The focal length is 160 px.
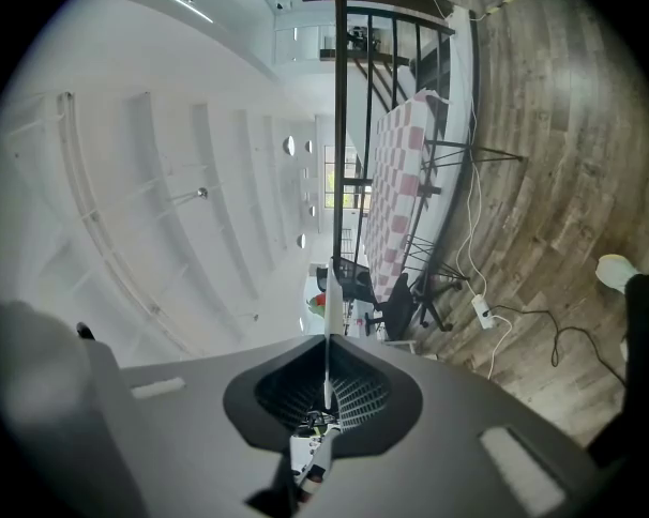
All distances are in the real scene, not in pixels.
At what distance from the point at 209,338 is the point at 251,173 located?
4.34 meters

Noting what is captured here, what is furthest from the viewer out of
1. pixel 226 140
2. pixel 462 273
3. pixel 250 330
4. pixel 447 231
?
pixel 250 330

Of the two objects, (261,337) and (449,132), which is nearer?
(449,132)

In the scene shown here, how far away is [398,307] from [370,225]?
71.2 centimetres

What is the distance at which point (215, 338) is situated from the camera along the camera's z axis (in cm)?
309.6

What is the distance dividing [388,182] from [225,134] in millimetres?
4304

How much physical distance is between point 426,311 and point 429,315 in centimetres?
4.9

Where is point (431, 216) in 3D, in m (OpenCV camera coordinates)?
(1.042, -0.418, 1.389)

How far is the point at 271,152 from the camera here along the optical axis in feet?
15.25

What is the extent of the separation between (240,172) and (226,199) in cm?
90.2

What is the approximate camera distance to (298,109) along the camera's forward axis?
3783 mm

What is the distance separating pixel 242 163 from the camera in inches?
147.43

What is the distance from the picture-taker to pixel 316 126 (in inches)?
196.51

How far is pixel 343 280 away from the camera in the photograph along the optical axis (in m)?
1.63

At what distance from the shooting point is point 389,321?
136.8 centimetres

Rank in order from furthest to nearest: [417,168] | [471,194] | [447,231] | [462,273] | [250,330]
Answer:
[250,330] → [447,231] → [462,273] → [471,194] → [417,168]

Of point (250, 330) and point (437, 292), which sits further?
point (250, 330)

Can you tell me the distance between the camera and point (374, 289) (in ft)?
3.36

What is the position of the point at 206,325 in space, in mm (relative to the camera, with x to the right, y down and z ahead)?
(-2535, 1421, 2909)

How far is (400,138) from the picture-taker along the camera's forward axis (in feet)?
1.84

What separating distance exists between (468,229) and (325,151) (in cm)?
615.1

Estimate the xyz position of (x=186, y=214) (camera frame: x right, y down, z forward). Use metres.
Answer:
(-2.553, -0.820, 2.459)

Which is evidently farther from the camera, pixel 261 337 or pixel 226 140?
pixel 261 337
